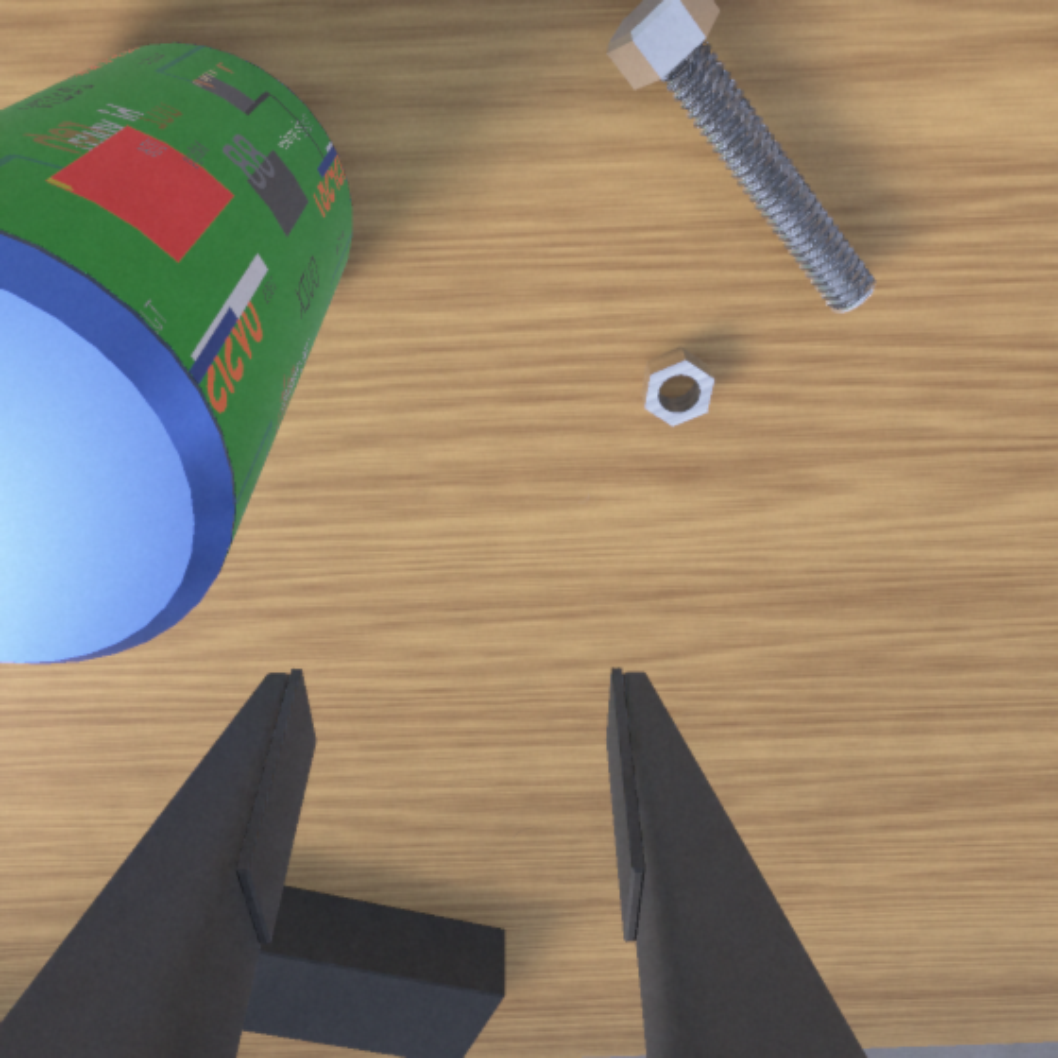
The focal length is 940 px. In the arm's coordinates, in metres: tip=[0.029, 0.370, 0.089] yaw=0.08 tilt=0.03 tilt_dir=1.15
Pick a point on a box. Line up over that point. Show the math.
Box: pixel (376, 977)
Where the gripper would land: (479, 354)
Error right in the image ≈ -0.045 m
Error up in the image ≈ -0.237 m
Image right, in the arm's axes = (cos(yaw), sin(yaw)) = (cos(0.08), sin(0.08)) = (0.997, 0.080)
Image up, in the arm's axes = (-sin(yaw), cos(yaw)) = (-0.080, 0.997)
Move = error right · image right + error up · image up = -0.045 · (0.997, 0.080) + (-0.237) · (-0.080, 0.997) = (-0.026, -0.240) m
New position = tip + move = (0.029, 0.370) + (-0.026, -0.240) = (0.003, 0.130) m
Length of the move = √((-0.026)² + (-0.240)²) = 0.241 m
Lined up before moving (within 0.02 m)? 0.241 ≥ 0.02, so no
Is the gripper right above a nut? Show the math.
Nut: pixel (684, 403)
Where the gripper would land: (479, 354)
Error right in the image ≈ 0.053 m
Error up in the image ≈ -0.012 m
Image right, in the arm's axes = (cos(yaw), sin(yaw)) = (cos(0.08), sin(0.08)) = (0.997, 0.080)
Image up, in the arm's axes = (-sin(yaw), cos(yaw)) = (-0.080, 0.997)
Move = error right · image right + error up · image up = 0.053 · (0.997, 0.080) + (-0.012) · (-0.080, 0.997) = (0.054, -0.008) m
New position = tip + move = (0.029, 0.370) + (0.054, -0.008) = (0.083, 0.362) m
Length of the move = √(0.054² + (-0.008)²) = 0.055 m
Lined up (within 0.02 m)? 0.055 ≥ 0.02, so no
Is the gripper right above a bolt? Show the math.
Bolt: pixel (739, 140)
Where the gripper would land: (479, 354)
Error right in the image ≈ 0.056 m
Error up in the image ≈ 0.054 m
Image right, in the arm's axes = (cos(yaw), sin(yaw)) = (cos(0.08), sin(0.08)) = (0.997, 0.080)
Image up, in the arm's axes = (-sin(yaw), cos(yaw)) = (-0.080, 0.997)
Move = error right · image right + error up · image up = 0.056 · (0.997, 0.080) + 0.054 · (-0.080, 0.997) = (0.052, 0.058) m
New position = tip + move = (0.029, 0.370) + (0.052, 0.058) = (0.081, 0.428) m
Length of the move = √(0.052² + 0.058²) = 0.078 m
Lined up (within 0.02 m)? 0.078 ≥ 0.02, so no
